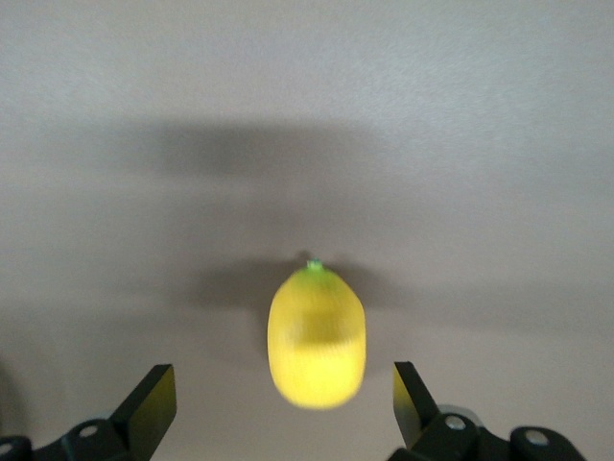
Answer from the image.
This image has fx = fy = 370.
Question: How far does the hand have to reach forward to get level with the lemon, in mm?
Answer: About 34mm.

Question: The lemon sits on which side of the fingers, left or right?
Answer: Right.

